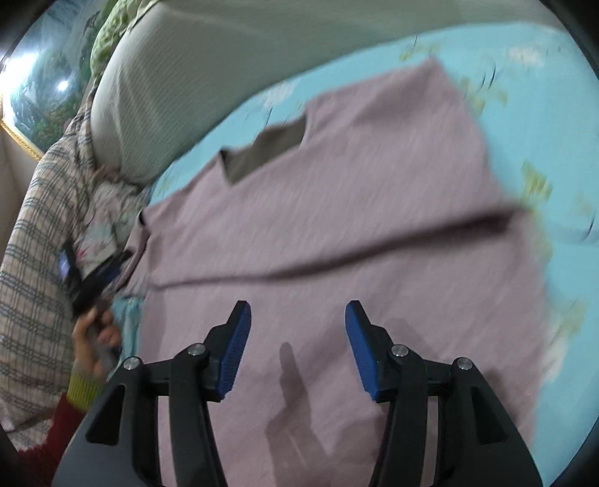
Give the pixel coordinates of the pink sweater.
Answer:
[337,232]

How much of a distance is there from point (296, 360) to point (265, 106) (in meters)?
0.381

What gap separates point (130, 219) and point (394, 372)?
735 millimetres

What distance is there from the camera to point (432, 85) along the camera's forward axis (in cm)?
15.4

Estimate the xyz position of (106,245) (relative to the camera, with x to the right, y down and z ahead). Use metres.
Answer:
(-0.568, 0.007, 0.501)

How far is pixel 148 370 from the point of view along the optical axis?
0.065m

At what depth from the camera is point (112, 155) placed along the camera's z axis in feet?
1.552

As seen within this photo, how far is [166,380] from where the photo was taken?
0.062 metres

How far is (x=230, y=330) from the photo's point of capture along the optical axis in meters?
0.090

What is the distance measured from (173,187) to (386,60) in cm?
49.6

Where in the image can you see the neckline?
(270,150)

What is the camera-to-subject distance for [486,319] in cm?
8.8

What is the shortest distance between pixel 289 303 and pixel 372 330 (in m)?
0.090

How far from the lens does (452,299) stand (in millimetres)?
106

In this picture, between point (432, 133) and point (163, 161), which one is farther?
point (163, 161)

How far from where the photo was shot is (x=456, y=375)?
0.188ft

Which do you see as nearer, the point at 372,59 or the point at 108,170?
the point at 372,59

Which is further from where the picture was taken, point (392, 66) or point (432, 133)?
point (392, 66)

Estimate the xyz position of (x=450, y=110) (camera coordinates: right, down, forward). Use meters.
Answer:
(0.133, -0.116, 0.142)
